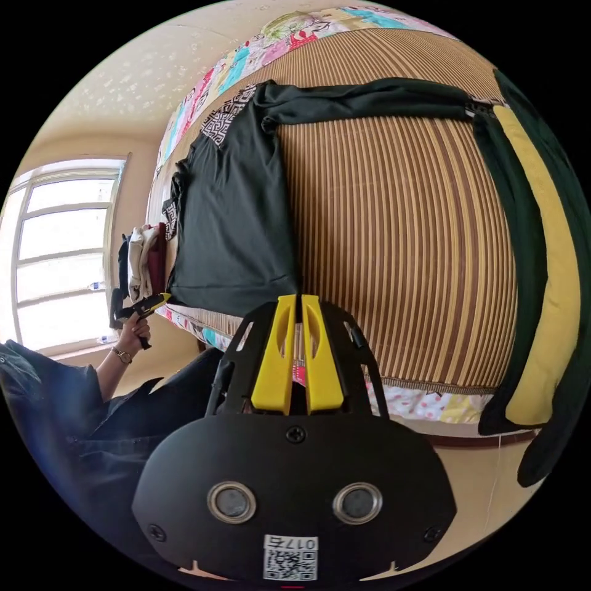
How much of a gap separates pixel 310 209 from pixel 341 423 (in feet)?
0.659

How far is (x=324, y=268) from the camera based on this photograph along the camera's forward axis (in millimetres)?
182

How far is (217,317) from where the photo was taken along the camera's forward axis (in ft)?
1.025

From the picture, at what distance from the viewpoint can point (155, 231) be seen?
0.463 m

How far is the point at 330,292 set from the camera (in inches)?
7.06

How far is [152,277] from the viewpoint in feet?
1.692

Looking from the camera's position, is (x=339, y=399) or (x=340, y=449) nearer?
(x=340, y=449)

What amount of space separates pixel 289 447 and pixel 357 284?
0.494 feet

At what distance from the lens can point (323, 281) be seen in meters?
0.184

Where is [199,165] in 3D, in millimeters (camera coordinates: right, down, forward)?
(-263, -368, 340)

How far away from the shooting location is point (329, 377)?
0.068 metres

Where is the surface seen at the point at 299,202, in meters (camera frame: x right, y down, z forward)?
(0.005, -0.120, 0.192)

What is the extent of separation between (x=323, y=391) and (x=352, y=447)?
2.6cm

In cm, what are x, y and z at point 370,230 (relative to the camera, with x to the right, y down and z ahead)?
(7.3, -6.8, 15.1)

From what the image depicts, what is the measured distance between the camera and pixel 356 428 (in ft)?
0.146

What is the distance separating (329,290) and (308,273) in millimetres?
32

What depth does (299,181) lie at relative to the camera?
0.189m

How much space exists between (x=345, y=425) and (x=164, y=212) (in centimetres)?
70.2

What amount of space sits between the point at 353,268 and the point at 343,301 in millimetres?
35
